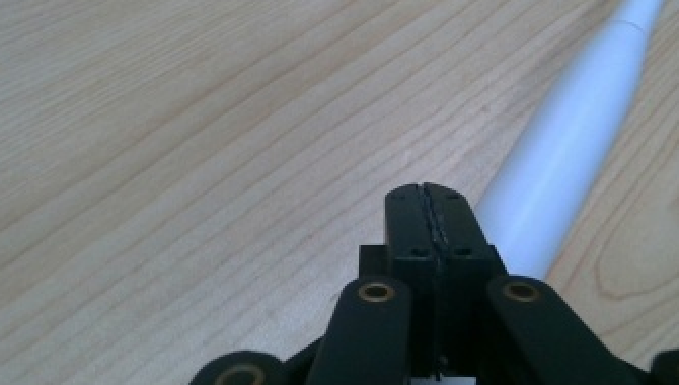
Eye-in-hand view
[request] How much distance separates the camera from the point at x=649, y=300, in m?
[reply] The camera is separated from the point at x=649, y=300 by 0.119 meters.
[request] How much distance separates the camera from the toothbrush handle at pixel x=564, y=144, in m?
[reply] The camera is separated from the toothbrush handle at pixel x=564, y=144 by 0.112 meters.
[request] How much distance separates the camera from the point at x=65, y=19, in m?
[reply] The camera is separated from the point at x=65, y=19 by 0.174 meters.
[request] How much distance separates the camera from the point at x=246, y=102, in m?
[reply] The camera is separated from the point at x=246, y=102 by 0.155 meters.
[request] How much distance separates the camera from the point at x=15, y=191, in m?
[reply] The camera is separated from the point at x=15, y=191 by 0.148 meters.
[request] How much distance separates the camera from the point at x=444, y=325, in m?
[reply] The camera is separated from the point at x=444, y=325 by 0.077 meters.
